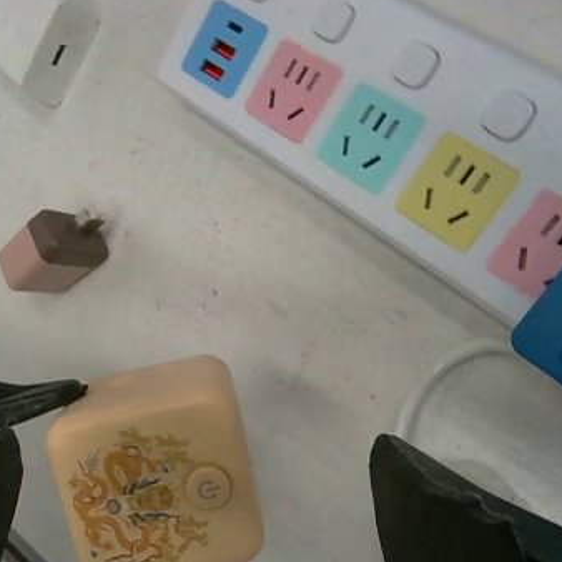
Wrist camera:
Starting your eye at the tan cube plug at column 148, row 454 in the image and moving it to the white power strip, does your gaze move right or left?
A: right
B: left
Answer:
A
If the white power strip stays put and the tan cube plug is nudged so they touch, which way is the tan cube plug nudged, left or right, as the camera sees it?
A: right
B: left
Answer:
A
With pixel rows counted downward from the top edge, which has the larger row number, the white power strip or the tan cube plug?
A: the tan cube plug
B: the white power strip
Answer:
A
